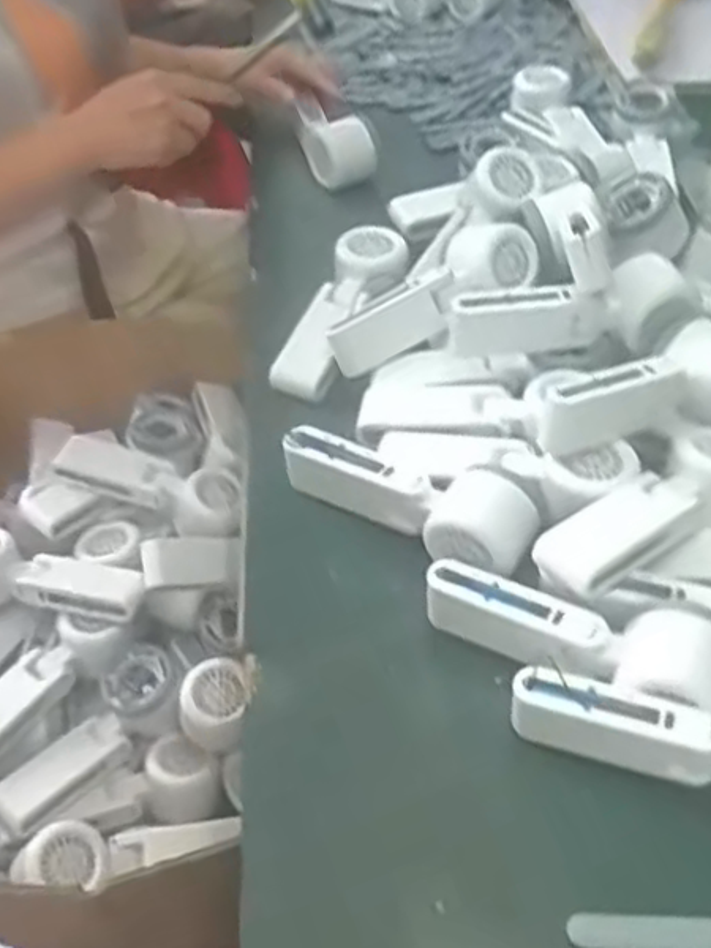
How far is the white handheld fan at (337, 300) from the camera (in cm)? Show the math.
Opposite edges: (387, 227), (297, 398)
Physical size ≈ 14.7 cm
Apparent size = sqrt((387 - 297)^2 + (398 - 227)^2) = 193 px
Focal length ≈ 950 px
Depth = focal length * physical size / apparent size = 950 * 14.7 / 193 = 72.4 cm
